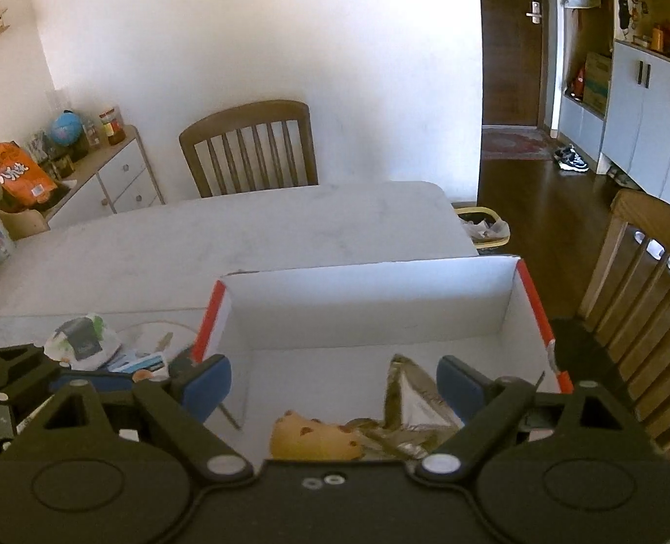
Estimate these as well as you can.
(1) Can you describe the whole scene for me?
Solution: A robot's dark grippers are at an open white box with red edges, which holds an orange-yellow object and a shiny gold wrapper. Behind it are a pale table, wooden chairs and a low cabinet with assorted items on top. A hallway with a brown door, a pair of shoes and white cupboards is visible on the right.
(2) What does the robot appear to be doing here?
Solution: It seems to be handling items in or around an open white box on the table.
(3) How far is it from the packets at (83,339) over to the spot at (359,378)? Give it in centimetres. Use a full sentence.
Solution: In the real scene, the packets at (83,339) and the spot at (359,378) are separated by 36 centimeters, point to point.
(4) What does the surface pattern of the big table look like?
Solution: It is pale with a faint, greyish marble-like pattern.
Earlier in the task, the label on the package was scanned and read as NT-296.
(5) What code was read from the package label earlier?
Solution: NT-296
